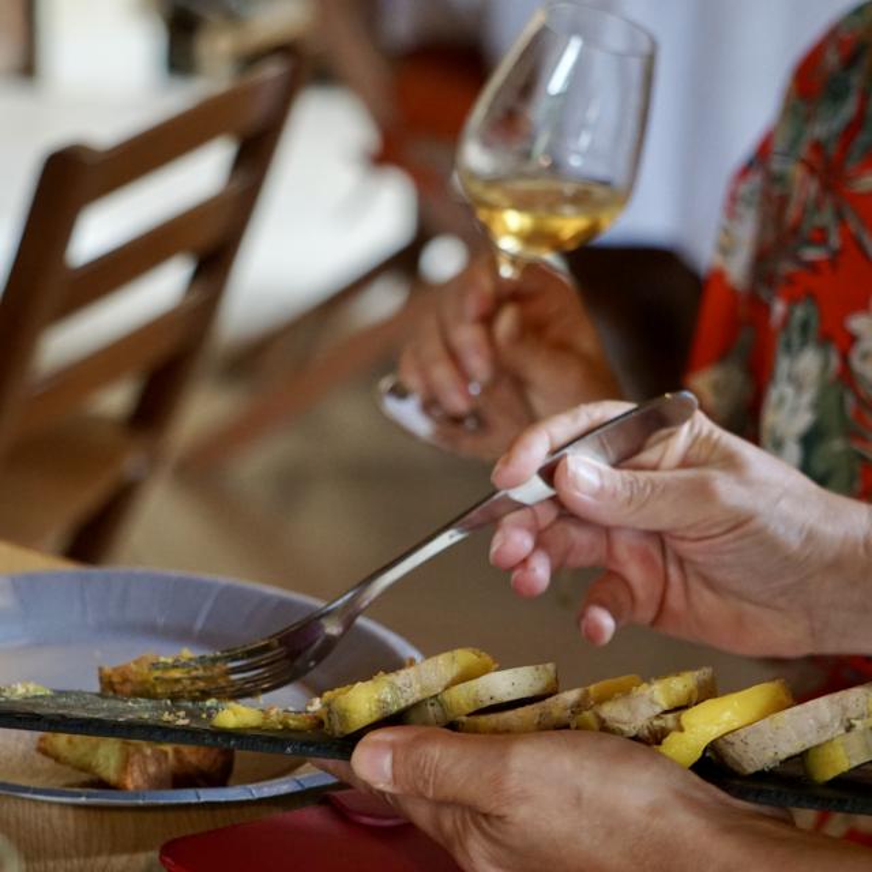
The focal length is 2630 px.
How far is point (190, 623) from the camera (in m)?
0.85
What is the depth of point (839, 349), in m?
1.03
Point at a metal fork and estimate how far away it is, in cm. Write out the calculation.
Position in the image: (344, 612)
Edge pixels: (172, 698), (691, 395)
Size in the image = √((691 - 172)² + (698 - 395)²) = 601 px
Real size ≈ 18.5 cm
Distance = focal length · real size / size in the image = 2630 · 18.5 / 601 = 81.0 cm
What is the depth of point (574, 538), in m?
0.89
